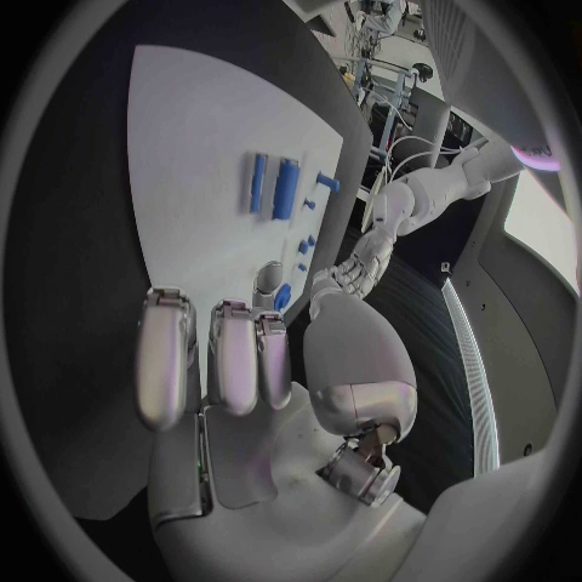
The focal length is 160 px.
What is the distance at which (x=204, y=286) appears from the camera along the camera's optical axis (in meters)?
0.17

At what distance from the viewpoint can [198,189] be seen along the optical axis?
4.74 inches

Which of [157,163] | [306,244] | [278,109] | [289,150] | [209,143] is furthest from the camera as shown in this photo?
[306,244]

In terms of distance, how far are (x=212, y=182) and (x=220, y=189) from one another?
0.01 metres

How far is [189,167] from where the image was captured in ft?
0.34

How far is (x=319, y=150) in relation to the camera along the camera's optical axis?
24.2 cm

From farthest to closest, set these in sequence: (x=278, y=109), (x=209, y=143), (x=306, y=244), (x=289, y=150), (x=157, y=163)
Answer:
(x=306, y=244), (x=289, y=150), (x=278, y=109), (x=209, y=143), (x=157, y=163)

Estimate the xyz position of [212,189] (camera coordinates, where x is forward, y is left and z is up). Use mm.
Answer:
(132, 70, 76)

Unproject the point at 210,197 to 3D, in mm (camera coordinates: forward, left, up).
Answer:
(134, 72, 71)

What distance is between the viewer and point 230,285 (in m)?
0.21

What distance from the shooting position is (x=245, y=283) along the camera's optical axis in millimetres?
239

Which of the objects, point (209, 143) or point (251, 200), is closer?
point (209, 143)

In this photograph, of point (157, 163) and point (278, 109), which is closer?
point (157, 163)

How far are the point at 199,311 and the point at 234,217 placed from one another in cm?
9.8

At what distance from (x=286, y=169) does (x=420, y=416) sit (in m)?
1.26

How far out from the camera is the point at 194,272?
0.16 metres

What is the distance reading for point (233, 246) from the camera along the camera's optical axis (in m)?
0.19

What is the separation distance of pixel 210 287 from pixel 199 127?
0.14 meters

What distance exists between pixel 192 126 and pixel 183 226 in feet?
0.23

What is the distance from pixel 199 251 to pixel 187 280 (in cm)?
2.8

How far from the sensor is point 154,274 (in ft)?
0.39

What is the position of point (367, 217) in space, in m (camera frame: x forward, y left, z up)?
(1.490, -0.829, 0.599)

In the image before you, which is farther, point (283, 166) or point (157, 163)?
point (283, 166)
